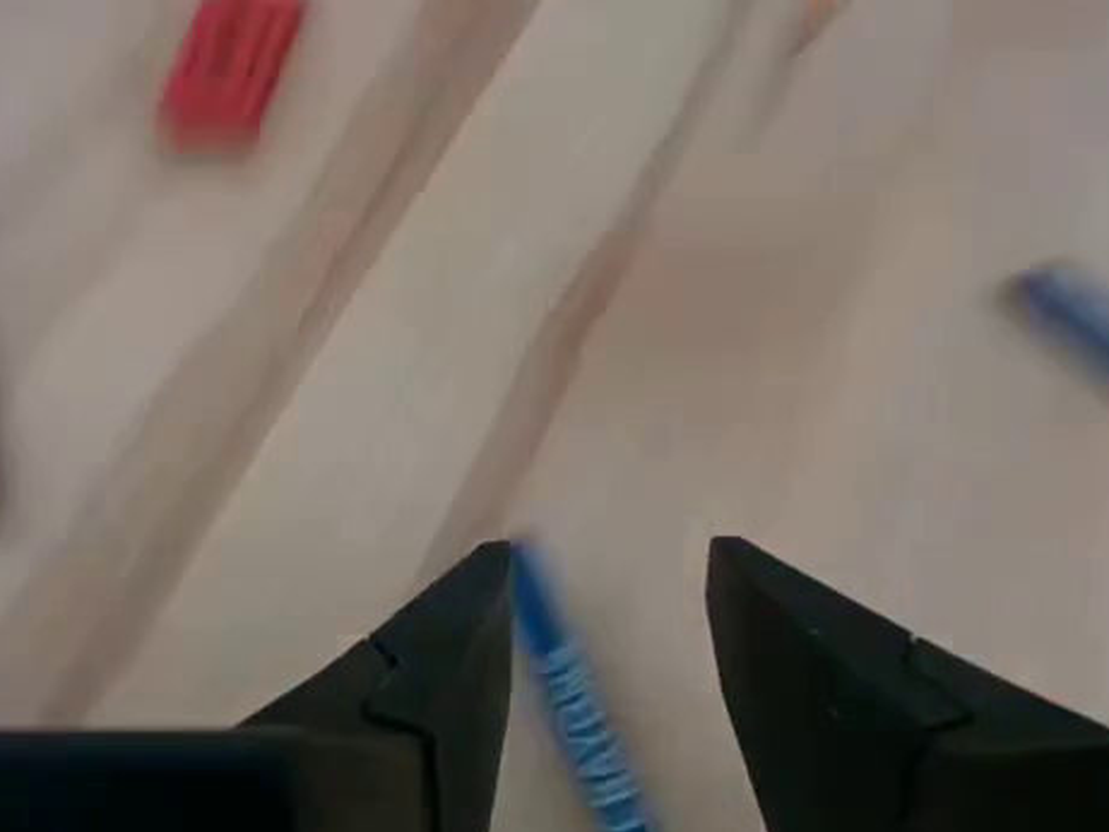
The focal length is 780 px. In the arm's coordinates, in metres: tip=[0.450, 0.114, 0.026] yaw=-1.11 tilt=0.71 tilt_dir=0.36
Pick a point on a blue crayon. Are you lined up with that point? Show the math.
Blue crayon: at (566, 698)
Spot straight below the gripper: (574, 602)
Gap right in the picture ≈ -0.002 m
Gap up in the picture ≈ -0.017 m
Picture right, in the arm's axes = (cos(yaw), sin(yaw)) = (cos(-1.11), sin(-1.11)) = (0.445, -0.896)
Picture up, in the arm's axes = (-sin(yaw), cos(yaw)) = (0.896, 0.445)
Move = gap right × picture right + gap up × picture up = -0.002 × (0.445, -0.896) + (-0.017) × (0.896, 0.445) = (-0.016, -0.006) m
New position = tip + move = (0.450, 0.114) + (-0.016, -0.006) = (0.434, 0.108) m
Distance to move = √((-0.016)² + (-0.006)²) = 0.017 m
Lined up (within 0.02 m)? 0.017 < 0.02, so yes
